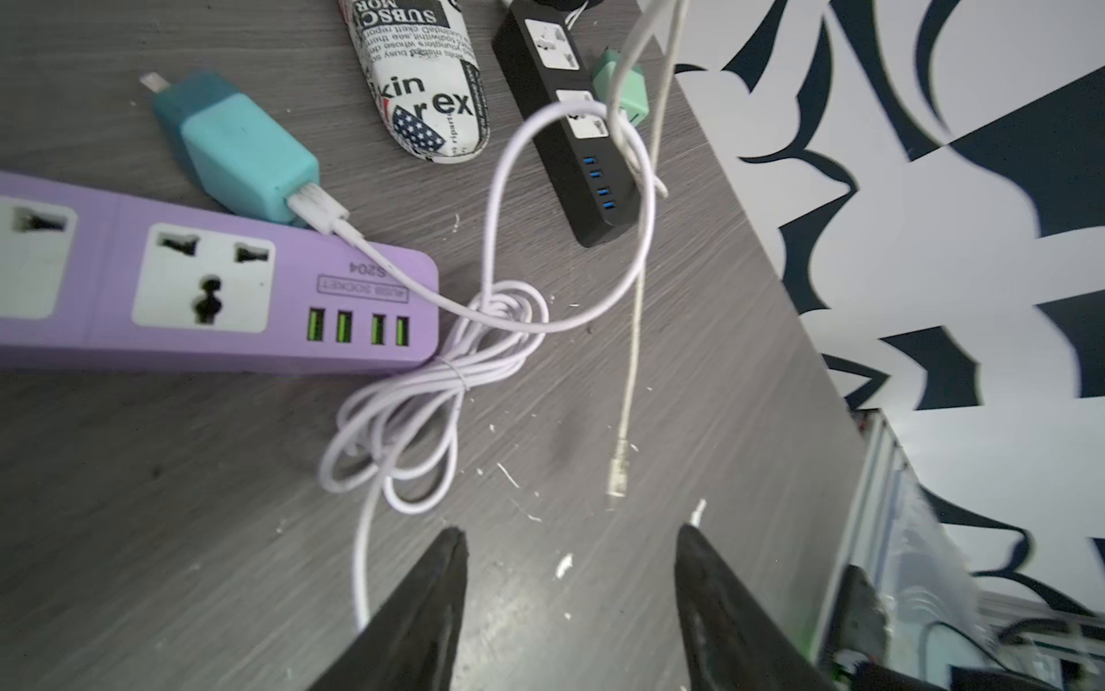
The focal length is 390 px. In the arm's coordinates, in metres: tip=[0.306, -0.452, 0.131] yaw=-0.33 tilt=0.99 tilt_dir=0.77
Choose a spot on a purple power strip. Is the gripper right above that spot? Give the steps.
Purple power strip: at (140, 284)
Where the gripper would land: (430, 525)
Offset right in the image ≈ -0.109 m
Offset up in the image ≈ 0.069 m
Image right, in the arm's axes = (cos(yaw), sin(yaw)) = (cos(-0.33), sin(-0.33)) = (0.946, -0.324)
Image up, in the arm's axes = (-sin(yaw), cos(yaw)) = (0.324, 0.946)
Move = offset right × image right + offset up × image up = -0.109 × (0.946, -0.324) + 0.069 × (0.324, 0.946) = (-0.081, 0.101) m
Target = tip + move = (0.306, -0.452) + (-0.081, 0.101) = (0.225, -0.351) m
Distance to move = √((-0.081)² + 0.101²) = 0.129 m
Lined up (within 0.02 m)? 0.129 ≥ 0.02, so no
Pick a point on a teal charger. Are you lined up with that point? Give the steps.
Teal charger: at (239, 154)
Where the gripper would land: (430, 525)
Offset right in the image ≈ -0.095 m
Offset up in the image ≈ 0.117 m
Image right, in the arm's axes = (cos(yaw), sin(yaw)) = (cos(-0.33), sin(-0.33)) = (0.946, -0.324)
Image up, in the arm's axes = (-sin(yaw), cos(yaw)) = (0.324, 0.946)
Move = offset right × image right + offset up × image up = -0.095 × (0.946, -0.324) + 0.117 × (0.324, 0.946) = (-0.052, 0.141) m
Target = tip + move = (0.306, -0.452) + (-0.052, 0.141) = (0.254, -0.311) m
Distance to move = √((-0.052)² + 0.141²) = 0.150 m
Lined up (within 0.02 m)? 0.150 ≥ 0.02, so no
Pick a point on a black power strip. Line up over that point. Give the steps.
Black power strip: at (547, 73)
Where the gripper would land: (430, 525)
Offset right in the image ≈ 0.035 m
Offset up in the image ≈ 0.262 m
Image right, in the arm's axes = (cos(yaw), sin(yaw)) = (cos(-0.33), sin(-0.33)) = (0.946, -0.324)
Image up, in the arm's axes = (-sin(yaw), cos(yaw)) = (0.324, 0.946)
Move = offset right × image right + offset up × image up = 0.035 × (0.946, -0.324) + 0.262 × (0.324, 0.946) = (0.118, 0.237) m
Target = tip + move = (0.306, -0.452) + (0.118, 0.237) = (0.424, -0.215) m
Distance to move = √(0.118² + 0.237²) = 0.265 m
Already lined up (within 0.02 m)? 0.265 ≥ 0.02, so no
